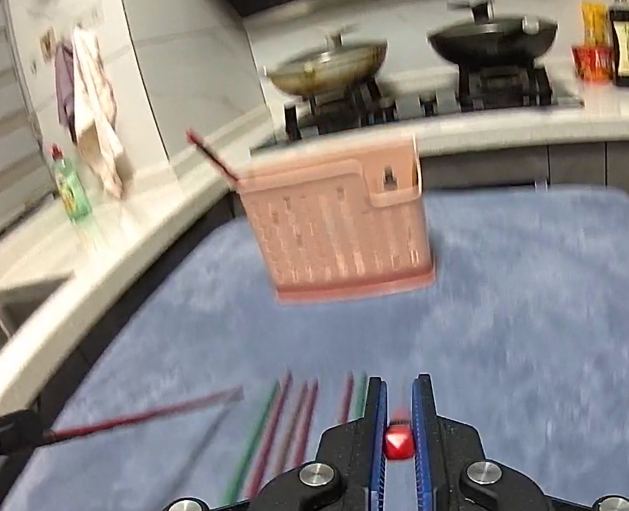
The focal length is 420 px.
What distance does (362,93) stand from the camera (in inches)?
44.13

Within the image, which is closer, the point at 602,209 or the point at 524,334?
the point at 524,334

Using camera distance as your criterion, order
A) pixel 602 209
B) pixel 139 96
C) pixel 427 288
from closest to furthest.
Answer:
pixel 427 288 → pixel 602 209 → pixel 139 96

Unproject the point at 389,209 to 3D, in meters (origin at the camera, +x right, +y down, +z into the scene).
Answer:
(0.072, -0.045, 0.409)

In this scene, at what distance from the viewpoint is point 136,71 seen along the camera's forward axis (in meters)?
0.87

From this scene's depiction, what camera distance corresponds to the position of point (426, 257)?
439 millimetres

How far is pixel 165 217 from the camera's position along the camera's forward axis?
2.499 ft

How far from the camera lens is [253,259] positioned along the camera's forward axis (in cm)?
61.9

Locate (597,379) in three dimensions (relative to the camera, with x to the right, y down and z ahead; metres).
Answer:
(0.215, 0.095, 0.265)

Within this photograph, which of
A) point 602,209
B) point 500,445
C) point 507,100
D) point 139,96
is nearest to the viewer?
point 500,445

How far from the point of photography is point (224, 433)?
0.34 m

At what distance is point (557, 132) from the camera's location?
666mm

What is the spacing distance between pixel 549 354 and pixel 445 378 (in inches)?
3.56

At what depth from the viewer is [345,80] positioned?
3.183ft

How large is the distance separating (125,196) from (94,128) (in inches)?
8.07

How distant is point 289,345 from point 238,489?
0.540 feet

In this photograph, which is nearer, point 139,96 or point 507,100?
point 507,100

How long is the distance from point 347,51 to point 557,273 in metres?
0.77

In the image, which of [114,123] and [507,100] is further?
[114,123]

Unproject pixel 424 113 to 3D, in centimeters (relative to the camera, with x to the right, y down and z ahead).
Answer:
(23.1, -31.8, 88.6)

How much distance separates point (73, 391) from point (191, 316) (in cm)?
22.4

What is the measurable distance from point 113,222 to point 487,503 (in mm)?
957

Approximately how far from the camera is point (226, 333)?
47.3 cm
